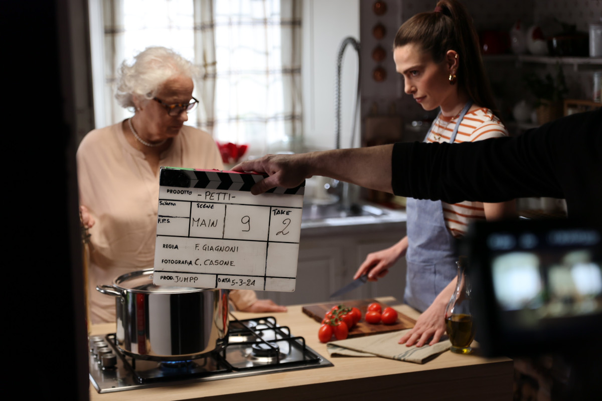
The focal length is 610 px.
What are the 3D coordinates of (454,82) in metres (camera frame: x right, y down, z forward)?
(0.42, -0.32, 1.65)

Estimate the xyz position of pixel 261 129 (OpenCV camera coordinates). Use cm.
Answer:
(-25, -45, 381)

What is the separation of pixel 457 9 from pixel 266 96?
2241mm

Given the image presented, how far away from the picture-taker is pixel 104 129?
84.0 inches

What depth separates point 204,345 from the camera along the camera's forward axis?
1299 mm

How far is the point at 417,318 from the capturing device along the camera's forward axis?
1765 millimetres

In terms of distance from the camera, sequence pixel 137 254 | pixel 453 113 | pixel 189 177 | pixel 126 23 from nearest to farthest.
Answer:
pixel 189 177
pixel 453 113
pixel 137 254
pixel 126 23

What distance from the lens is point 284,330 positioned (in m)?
1.63

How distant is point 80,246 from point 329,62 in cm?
326

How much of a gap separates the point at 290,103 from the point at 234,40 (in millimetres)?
516

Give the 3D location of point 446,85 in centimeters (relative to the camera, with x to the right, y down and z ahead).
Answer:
(40, -31, 166)

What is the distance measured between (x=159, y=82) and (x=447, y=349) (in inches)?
49.4

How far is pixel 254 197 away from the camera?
1214 millimetres

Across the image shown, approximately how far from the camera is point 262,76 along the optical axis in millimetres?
3770

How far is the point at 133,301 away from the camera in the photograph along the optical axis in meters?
1.28

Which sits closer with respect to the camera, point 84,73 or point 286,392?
point 286,392

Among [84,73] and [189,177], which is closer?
[189,177]

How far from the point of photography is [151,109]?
2033 mm

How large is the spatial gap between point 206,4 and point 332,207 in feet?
4.64

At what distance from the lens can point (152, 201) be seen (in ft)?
6.73

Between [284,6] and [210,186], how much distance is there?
276 centimetres

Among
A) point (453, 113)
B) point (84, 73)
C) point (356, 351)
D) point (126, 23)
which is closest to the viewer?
point (356, 351)

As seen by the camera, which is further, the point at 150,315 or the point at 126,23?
the point at 126,23
